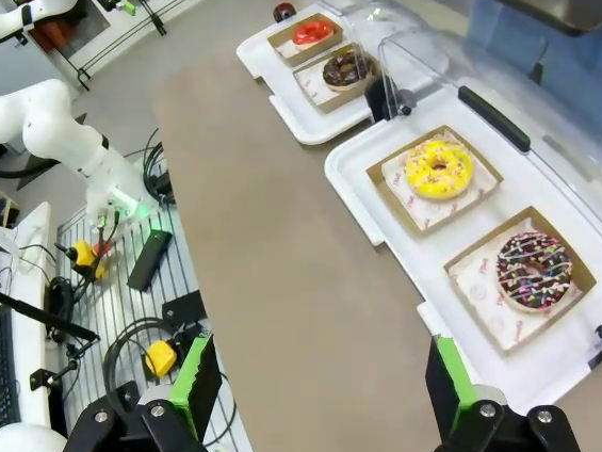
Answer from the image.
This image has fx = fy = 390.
Prompt: Along the viewing direction, how far away is the point at (x=329, y=365)? No need to be exact.
Response: Around 44 cm.

Prompt: The point at (x=320, y=208) is how far from the camera? No need to be exact.
Response: Around 57 cm.

Prompt: between the point at (x=185, y=405) and the point at (x=234, y=391) which is further from camera
Response: The point at (x=234, y=391).

Prompt: how far is it the point at (x=320, y=208) to the point at (x=302, y=114)
No need to be exact.
Response: Around 21 cm.

Prompt: Give me the range from the camera to the point at (x=302, y=114). No need to be exact.
Response: Around 68 cm.

